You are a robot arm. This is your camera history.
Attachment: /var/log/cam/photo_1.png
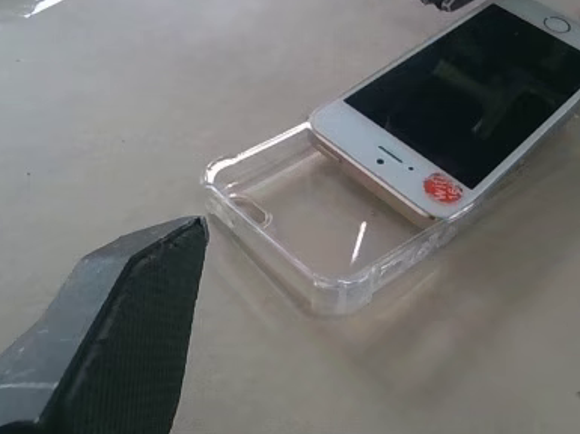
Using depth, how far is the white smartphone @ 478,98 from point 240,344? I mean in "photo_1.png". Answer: 0.11 metres
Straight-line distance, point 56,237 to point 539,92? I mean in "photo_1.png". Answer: 0.16 metres
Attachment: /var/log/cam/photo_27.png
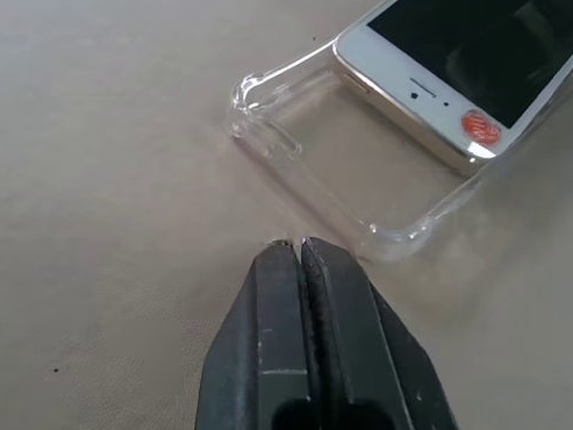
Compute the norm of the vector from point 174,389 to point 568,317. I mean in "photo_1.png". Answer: 0.11 metres
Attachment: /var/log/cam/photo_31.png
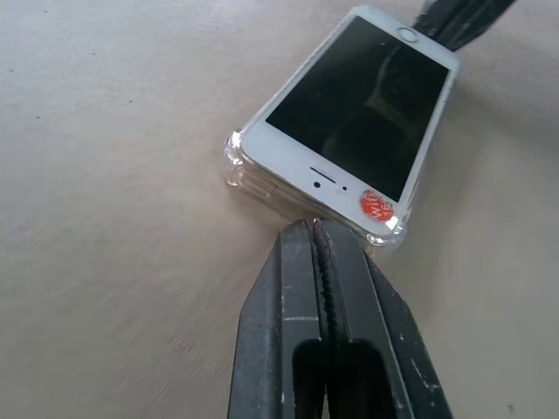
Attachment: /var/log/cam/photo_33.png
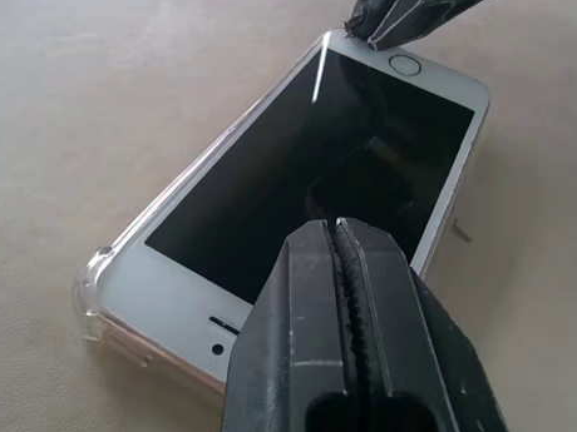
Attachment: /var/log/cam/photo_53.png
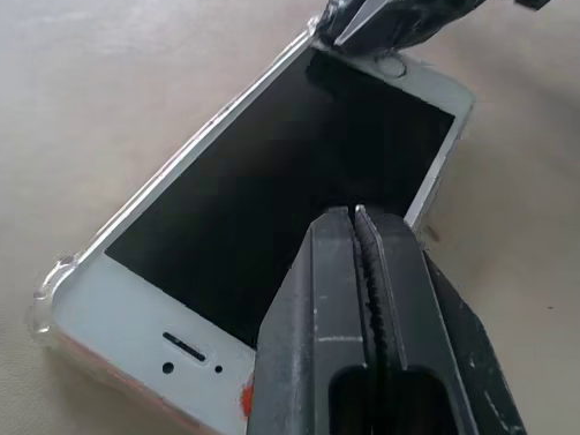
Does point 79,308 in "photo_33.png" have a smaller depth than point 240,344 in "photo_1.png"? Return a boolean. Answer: true
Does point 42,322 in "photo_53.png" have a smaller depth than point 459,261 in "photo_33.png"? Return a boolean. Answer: true
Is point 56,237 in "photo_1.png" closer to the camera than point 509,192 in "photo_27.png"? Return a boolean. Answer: false
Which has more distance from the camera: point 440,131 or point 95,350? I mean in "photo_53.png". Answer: point 440,131
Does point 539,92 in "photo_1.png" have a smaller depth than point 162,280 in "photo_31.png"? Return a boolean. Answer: false
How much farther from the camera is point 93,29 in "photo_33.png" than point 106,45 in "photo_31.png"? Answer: 0.04 metres
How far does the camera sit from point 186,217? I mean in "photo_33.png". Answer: 0.11 metres
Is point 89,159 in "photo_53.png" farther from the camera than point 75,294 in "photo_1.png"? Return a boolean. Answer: true
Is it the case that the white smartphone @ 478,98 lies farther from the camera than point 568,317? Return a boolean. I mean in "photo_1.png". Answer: true
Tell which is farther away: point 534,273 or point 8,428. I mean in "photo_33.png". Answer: point 534,273
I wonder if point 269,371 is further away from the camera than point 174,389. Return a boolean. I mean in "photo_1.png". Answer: true
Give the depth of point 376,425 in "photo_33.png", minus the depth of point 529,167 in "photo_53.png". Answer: -0.09 metres
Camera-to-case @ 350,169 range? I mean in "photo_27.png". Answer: 0.13 metres
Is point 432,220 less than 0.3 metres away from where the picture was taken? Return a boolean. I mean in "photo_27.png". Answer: true
